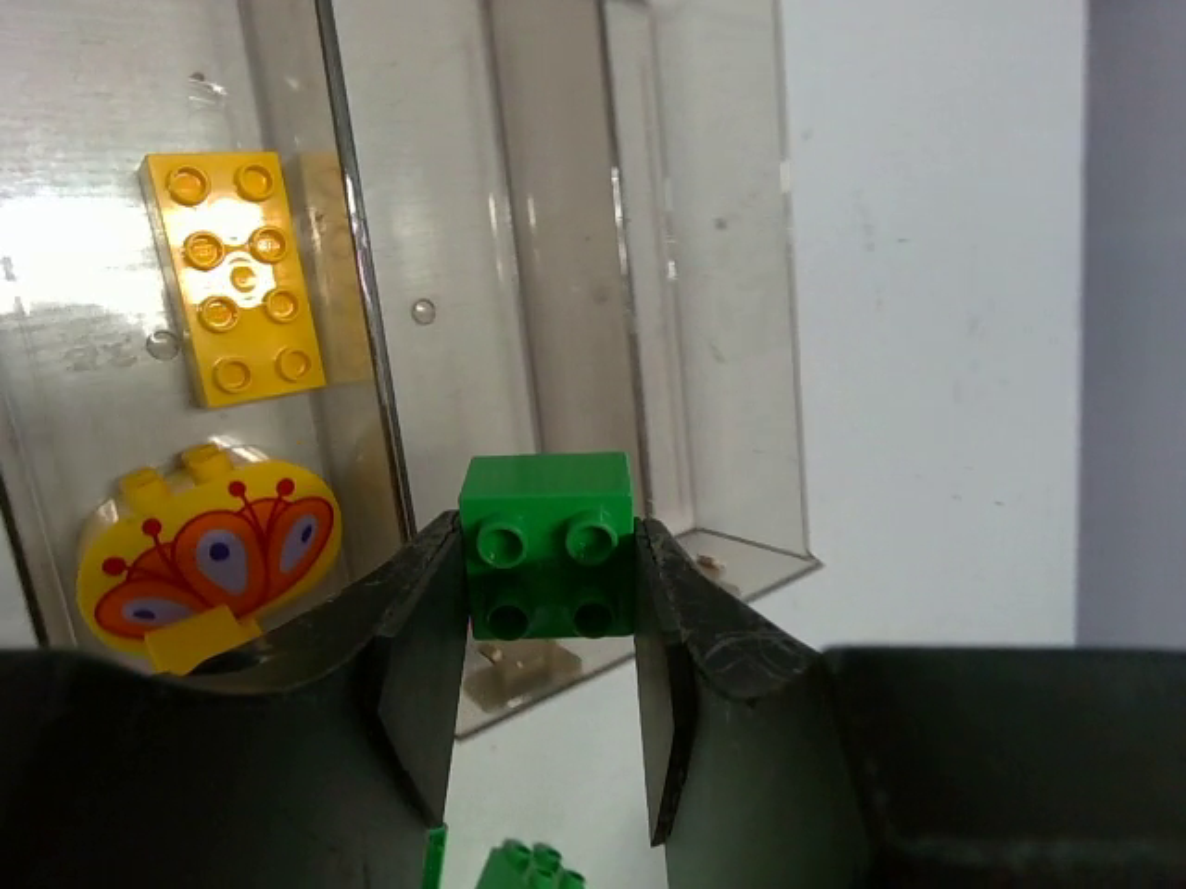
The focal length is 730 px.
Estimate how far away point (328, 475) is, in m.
0.228
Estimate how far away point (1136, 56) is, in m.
0.540
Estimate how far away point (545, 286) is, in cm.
27.1
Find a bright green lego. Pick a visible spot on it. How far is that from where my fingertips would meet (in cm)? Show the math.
Where the fingertips would meet: pixel (552, 533), depth ≈ 14.9 cm
Bright green lego: pixel (545, 517), depth ≈ 13.4 cm
Forward = object depth - fingertip depth = 13.4 - 14.9 = -1.5 cm
Right of the fingertips ≈ -0.1 cm
Down from the fingertips ≈ -0.5 cm
Distance = sqrt(forward^2 + right^2 + down^2) = sqrt((-1.5)^2 + (-0.1)^2 + (-0.5)^2) = 1.6 cm
